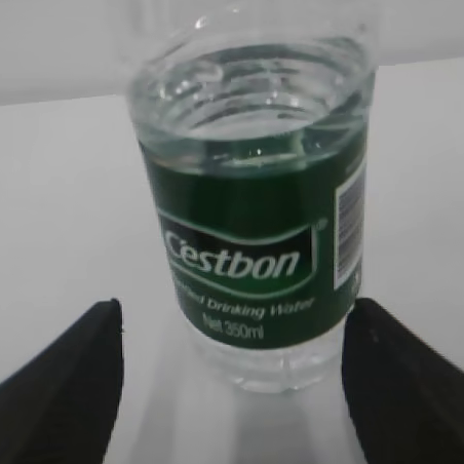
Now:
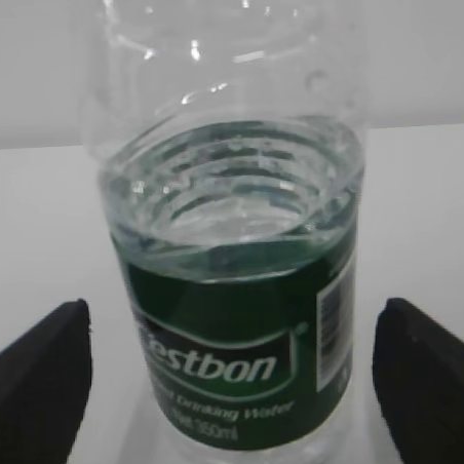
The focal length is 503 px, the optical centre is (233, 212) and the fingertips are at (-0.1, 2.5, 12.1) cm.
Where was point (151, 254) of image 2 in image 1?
[178, 153]
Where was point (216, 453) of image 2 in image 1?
[243, 355]
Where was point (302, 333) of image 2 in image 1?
[322, 228]
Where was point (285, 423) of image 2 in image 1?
[307, 320]
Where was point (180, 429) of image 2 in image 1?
[209, 335]
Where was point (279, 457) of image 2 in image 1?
[301, 355]
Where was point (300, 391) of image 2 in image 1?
[320, 287]
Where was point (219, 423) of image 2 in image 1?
[247, 323]
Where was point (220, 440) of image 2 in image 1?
[247, 341]
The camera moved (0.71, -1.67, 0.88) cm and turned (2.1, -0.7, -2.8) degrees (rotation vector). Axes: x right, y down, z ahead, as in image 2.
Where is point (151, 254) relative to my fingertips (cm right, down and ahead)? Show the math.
Match in image 1: (178, 153)
Lens distortion: small
Corrected for the turn = (178, 153) rotated by (-2.1, 0.7, 2.8) degrees = (187, 169)
Disparity in y = 169 - 254 = -85 px
Pixels from centre = 169 - 212 = -43 px
Depth = (focal length * move down - pixels from centre * move ahead) / disparity = (503 * (-1.67) - (-43) * 0.88) / (-85) = (-840.01 - (-37.84)) / (-85) = -802.17 / (-85) = 9.4 cm
Right of the camera = (x - centre x) * depth / focal length = (151 - 233) * 9.4 / 503 = -1.5 cm
Down from the camera = (y - centre y) * depth / focal length = (254 - 212) * 9.4 / 503 = 0.8 cm
From the fingertips = (right, down, depth) - fingertips = (-1.5, 0.8, 9.4) - (-0.1, 2.5, 12.1) = (-1.4, -1.7, -2.7) cm
Would closing now pinch that exact spot? no
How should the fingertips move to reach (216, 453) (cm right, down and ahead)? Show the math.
Match in image 1: (243, 355)
Lens distortion: small
Corrected for the turn = (243, 355) rotated by (-2.1, 0.7, 2.8) degrees = (242, 376)
Disparity in y = 376 - 453 = -77 px
Pixels from centre = 376 - 212 = 164 px
Depth = (focal length * move down - pixels from centre * move ahead) / disparity = (503 * (-1.67) - 164 * 0.88) / (-77) = (-840.01 - 144.32) / (-77) = -984.33 / (-77) = 12.8 cm
Right of the camera = (x - centre x) * depth / focal length = (216 - 233) * 12.8 / 503 = -0.4 cm
Down from the camera = (y - centre y) * depth / focal length = (453 - 212) * 12.8 / 503 = 6.1 cm
From the fingertips = (right, down, depth) - fingertips = (-0.4, 6.1, 12.8) - (-0.1, 2.5, 12.1) = (-0.3, 3.6, 0.7) cm
Would closing now pinch that exact spot? no
